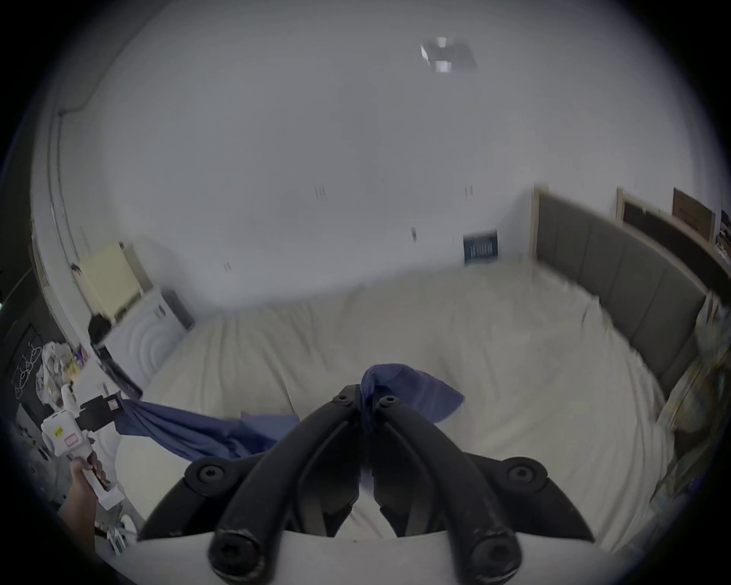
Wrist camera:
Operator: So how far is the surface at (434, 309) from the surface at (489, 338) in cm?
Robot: Approx. 21.9 cm.
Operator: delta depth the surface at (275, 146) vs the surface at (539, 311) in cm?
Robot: Approx. 18.7 cm.
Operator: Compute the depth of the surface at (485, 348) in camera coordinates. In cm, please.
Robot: Approx. 51.0 cm.
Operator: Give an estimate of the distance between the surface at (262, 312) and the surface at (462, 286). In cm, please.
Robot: Approx. 91.9 cm.
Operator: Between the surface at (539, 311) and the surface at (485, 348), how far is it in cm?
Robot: Approx. 23.4 cm.
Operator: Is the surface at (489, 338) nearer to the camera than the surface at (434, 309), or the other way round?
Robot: The surface at (489, 338).
